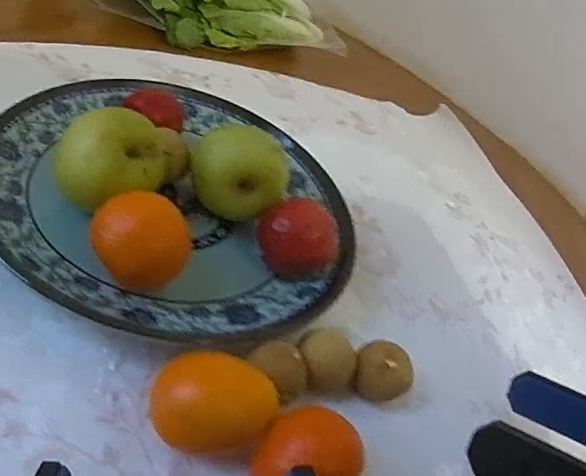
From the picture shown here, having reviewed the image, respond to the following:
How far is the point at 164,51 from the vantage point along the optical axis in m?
0.361

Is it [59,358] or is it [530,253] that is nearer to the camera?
[59,358]

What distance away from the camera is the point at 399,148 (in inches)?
14.95

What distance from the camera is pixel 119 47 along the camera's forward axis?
0.341 metres

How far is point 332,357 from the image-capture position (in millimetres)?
168

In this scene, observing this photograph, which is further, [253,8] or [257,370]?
[253,8]

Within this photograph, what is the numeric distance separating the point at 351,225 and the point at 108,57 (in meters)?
0.220

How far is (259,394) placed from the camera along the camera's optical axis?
13.2cm

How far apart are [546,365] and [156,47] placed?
36.7 cm

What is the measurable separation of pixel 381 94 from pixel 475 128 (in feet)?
0.559

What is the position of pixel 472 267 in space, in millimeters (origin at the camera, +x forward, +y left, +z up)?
(299, -119, -14)

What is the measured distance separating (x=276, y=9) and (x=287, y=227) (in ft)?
1.029

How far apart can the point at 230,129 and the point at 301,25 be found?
281mm

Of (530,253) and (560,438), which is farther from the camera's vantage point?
(530,253)

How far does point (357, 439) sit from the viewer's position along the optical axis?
135 millimetres

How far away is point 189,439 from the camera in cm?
12.1

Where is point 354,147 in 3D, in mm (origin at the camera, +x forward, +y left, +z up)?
(342, -46, 66)

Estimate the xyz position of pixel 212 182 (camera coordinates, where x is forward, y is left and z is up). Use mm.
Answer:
(194, 32, 23)

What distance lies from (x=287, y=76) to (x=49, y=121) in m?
0.240

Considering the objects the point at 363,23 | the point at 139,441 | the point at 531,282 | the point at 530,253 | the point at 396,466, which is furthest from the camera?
the point at 363,23

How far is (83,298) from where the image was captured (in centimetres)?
14.7

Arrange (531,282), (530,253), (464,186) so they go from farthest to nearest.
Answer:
(464,186) > (530,253) > (531,282)

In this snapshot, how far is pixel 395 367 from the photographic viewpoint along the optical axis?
0.576 ft
